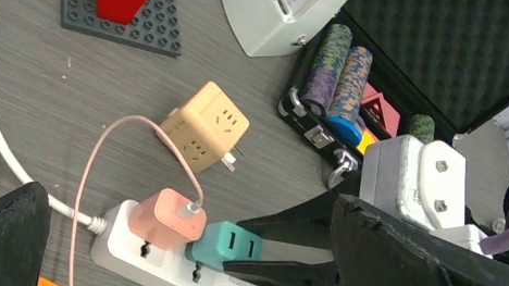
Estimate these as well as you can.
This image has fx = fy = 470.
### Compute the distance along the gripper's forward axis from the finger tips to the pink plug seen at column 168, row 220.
Approx. 94 millimeters

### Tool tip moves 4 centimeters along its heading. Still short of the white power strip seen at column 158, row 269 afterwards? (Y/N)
Y

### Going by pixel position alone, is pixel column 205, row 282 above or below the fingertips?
Below

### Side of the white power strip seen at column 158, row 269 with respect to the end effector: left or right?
Left

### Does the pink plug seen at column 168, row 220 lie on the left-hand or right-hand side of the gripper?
Left

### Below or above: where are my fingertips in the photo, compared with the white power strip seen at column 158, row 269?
Above

